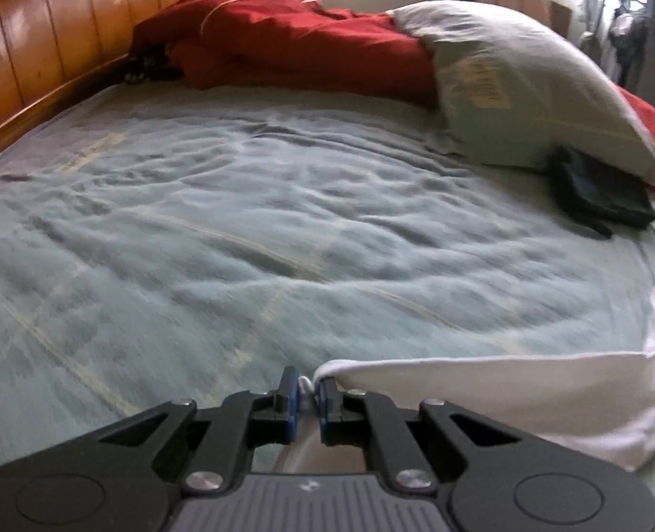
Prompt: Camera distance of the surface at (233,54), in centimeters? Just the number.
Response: 56.2

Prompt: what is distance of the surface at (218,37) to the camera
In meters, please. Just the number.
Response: 0.541

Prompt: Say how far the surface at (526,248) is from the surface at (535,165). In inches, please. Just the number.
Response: 7.4

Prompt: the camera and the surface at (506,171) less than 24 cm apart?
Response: nope

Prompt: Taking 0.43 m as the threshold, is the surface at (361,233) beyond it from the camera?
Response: nope

